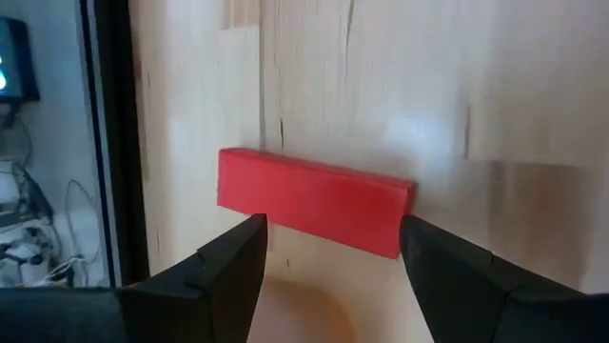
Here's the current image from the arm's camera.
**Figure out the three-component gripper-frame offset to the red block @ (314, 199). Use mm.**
7 mm left / 2 mm up / 21 mm forward

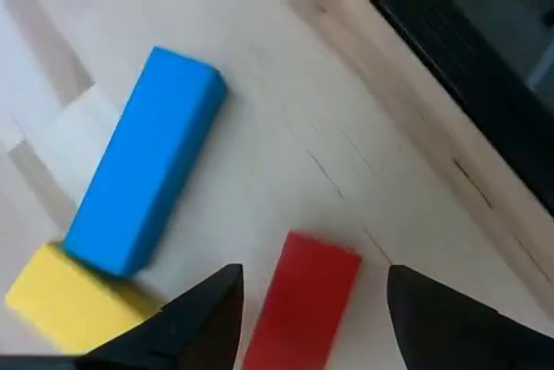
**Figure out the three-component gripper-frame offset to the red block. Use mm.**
6 mm left / 13 mm down / 4 mm forward

